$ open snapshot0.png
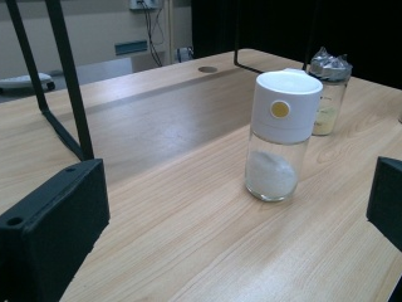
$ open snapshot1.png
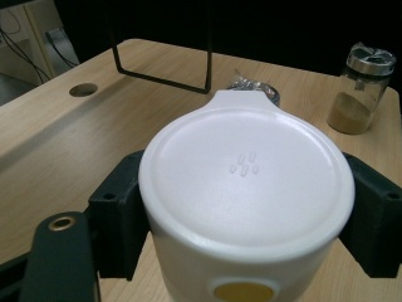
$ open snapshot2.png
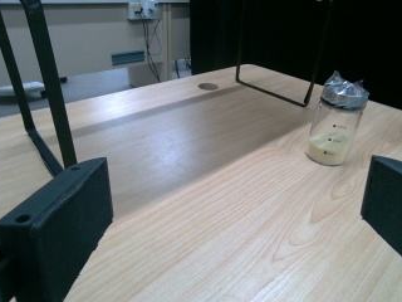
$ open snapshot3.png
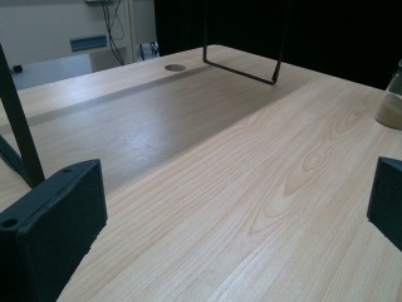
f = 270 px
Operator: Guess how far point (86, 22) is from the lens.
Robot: 159.8 centimeters
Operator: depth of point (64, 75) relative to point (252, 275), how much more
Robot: 198.0 centimeters
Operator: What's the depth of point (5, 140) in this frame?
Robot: 42.2 centimeters
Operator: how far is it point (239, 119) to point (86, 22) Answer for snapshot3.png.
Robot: 147.6 centimeters
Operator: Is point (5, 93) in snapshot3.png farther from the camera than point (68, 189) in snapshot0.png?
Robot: yes
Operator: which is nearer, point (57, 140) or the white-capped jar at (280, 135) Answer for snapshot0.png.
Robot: the white-capped jar at (280, 135)
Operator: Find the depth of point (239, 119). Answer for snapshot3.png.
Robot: 52.3 centimeters
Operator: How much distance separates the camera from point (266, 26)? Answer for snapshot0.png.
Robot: 143.0 centimeters
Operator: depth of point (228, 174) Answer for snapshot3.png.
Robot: 38.2 centimeters
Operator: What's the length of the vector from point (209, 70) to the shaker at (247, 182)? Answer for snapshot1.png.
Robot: 60.8 centimeters
